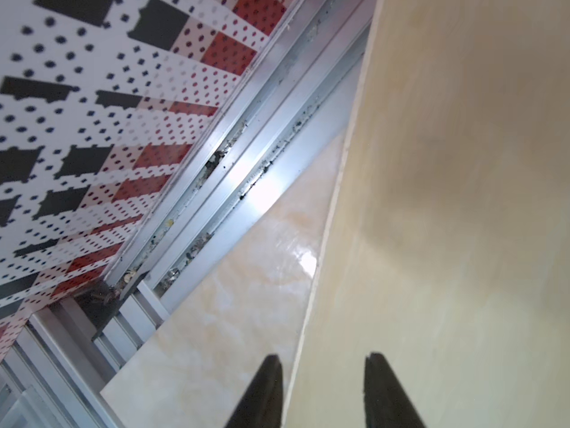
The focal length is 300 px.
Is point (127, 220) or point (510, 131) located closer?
point (510, 131)

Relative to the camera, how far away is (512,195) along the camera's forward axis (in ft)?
0.379

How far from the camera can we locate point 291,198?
0.520 feet

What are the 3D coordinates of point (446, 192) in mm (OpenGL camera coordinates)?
(72, 9, -126)

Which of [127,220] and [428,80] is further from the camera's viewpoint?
[127,220]

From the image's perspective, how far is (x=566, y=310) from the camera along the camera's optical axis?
0.373 ft

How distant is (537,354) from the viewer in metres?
0.122

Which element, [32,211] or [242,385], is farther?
[242,385]

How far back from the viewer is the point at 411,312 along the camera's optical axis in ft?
0.470

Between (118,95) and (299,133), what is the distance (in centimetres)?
8.9

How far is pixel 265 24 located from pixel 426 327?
18.2 centimetres

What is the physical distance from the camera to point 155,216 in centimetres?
26.5

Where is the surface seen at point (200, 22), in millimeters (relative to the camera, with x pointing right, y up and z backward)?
(-40, 86, -148)

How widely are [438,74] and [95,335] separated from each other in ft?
1.024

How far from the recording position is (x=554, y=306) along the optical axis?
0.115 metres

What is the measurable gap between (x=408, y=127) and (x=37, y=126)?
0.156 m

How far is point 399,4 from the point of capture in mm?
116

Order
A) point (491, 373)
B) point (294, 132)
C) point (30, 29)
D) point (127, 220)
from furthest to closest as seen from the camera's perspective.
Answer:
point (127, 220)
point (294, 132)
point (491, 373)
point (30, 29)

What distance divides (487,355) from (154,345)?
8.05 inches

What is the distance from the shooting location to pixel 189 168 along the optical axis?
241mm

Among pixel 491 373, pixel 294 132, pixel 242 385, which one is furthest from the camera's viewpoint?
pixel 242 385

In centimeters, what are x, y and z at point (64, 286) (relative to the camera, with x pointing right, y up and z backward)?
(-17.6, -5.4, -27.1)

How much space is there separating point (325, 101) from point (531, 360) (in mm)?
149
